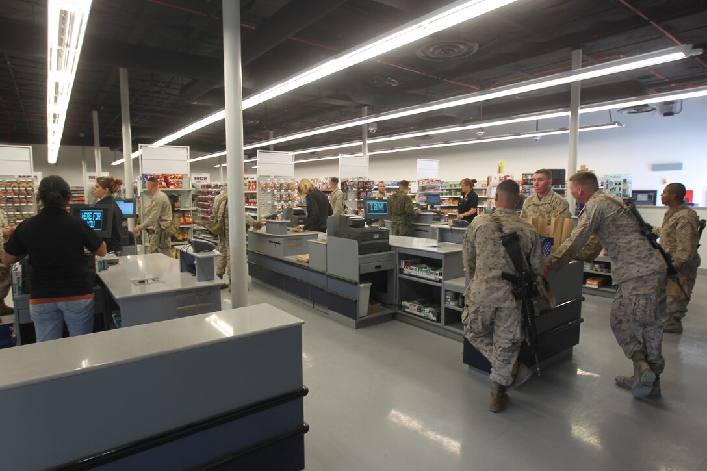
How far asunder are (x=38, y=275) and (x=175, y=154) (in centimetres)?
546

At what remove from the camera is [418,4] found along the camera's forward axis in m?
4.67

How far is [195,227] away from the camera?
31.9 ft

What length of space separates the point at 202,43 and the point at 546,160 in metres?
10.5

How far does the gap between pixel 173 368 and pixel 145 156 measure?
667cm

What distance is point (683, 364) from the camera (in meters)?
3.77

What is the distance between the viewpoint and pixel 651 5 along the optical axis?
18.9ft

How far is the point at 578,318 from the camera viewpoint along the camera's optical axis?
389 centimetres

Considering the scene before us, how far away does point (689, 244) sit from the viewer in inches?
169

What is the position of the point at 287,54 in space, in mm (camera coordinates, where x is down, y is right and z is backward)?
(-3159, -1149, -6879)

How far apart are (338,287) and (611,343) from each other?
122 inches

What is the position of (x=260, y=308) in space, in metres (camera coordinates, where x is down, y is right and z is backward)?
(0.39, -0.50, -2.13)

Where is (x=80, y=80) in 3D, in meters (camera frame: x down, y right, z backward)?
(-3.84, -6.75, -9.75)

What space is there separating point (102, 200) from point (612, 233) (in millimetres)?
5811

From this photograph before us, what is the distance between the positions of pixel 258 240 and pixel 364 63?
4.38 m

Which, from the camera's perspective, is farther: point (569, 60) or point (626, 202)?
point (569, 60)

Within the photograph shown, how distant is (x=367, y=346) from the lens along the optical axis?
4.20 m

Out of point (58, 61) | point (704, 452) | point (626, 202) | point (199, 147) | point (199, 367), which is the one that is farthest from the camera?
point (199, 147)

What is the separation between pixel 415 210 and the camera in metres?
8.73

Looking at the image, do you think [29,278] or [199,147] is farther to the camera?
[199,147]

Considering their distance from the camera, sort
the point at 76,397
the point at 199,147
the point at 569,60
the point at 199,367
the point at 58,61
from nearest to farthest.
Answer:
the point at 76,397, the point at 199,367, the point at 58,61, the point at 569,60, the point at 199,147

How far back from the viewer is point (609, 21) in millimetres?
6359

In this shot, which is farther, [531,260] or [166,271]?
[166,271]
